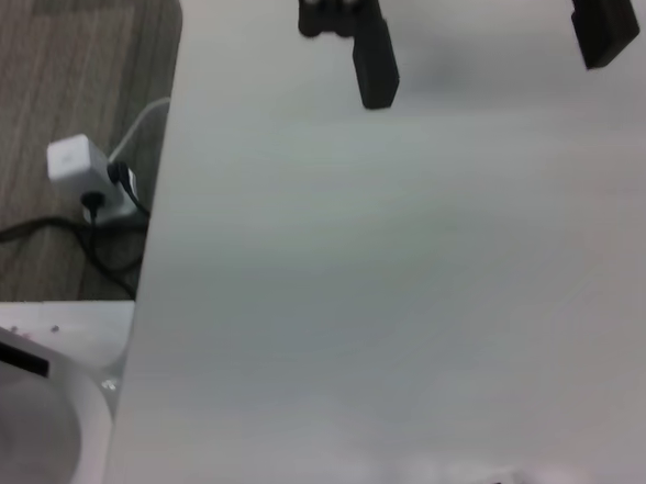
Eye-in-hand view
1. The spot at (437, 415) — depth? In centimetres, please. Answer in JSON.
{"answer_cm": 24.1}
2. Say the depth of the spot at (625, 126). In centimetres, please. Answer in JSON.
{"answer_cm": 27.3}
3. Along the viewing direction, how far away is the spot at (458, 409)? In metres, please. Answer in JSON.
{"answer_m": 0.240}
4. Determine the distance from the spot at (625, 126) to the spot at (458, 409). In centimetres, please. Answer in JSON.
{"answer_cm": 13.5}
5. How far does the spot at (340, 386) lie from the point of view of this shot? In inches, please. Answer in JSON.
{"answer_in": 9.9}
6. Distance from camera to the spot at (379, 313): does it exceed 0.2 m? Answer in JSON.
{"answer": true}
